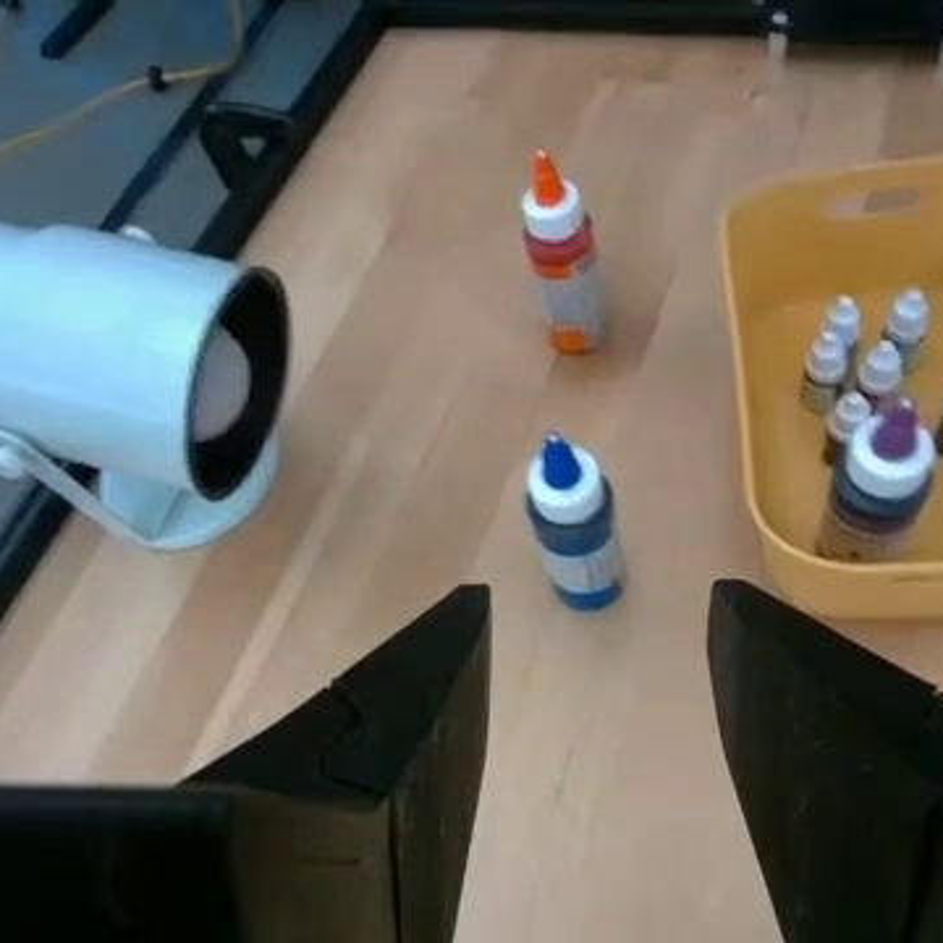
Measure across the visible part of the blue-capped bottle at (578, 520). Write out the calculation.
Physical size ≈ 3.1 cm
Opposite edges: (532, 527), (613, 515)
Apparent size = √((613 - 532)² + (527 - 515)²) = 82 px
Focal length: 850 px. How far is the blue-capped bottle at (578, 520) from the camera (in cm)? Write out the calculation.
Distance = focal length · physical size / apparent size = 850 · 3.1 / 82 = 32.1 cm
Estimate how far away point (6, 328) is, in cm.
34.1
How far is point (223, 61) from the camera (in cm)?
238.2
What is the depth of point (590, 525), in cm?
32.6
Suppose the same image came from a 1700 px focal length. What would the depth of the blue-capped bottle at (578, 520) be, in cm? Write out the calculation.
Distance = focal length · physical size / apparent size = 1700 · 3.1 / 82 = 64.3 cm
